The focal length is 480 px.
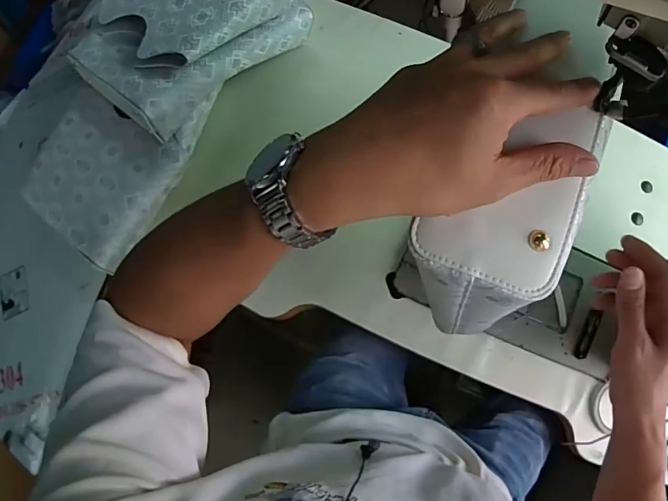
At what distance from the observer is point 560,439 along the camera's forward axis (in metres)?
0.68

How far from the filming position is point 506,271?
249 millimetres

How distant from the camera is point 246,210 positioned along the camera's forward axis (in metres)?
0.27

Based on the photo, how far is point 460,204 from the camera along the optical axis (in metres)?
0.24

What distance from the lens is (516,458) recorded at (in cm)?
60.7

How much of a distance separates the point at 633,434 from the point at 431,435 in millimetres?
313

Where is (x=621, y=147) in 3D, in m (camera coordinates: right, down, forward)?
(0.494, -0.182, 0.705)

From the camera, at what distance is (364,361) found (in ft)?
2.36

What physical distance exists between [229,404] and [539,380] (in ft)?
3.02

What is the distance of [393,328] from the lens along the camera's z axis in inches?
27.45

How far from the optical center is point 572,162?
0.24m

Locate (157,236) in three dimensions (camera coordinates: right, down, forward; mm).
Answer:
(-123, -8, 314)

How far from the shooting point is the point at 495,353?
0.68 m

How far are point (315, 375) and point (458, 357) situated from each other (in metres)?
0.21

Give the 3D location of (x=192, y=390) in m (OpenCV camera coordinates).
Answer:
(-0.106, 0.098, 0.323)
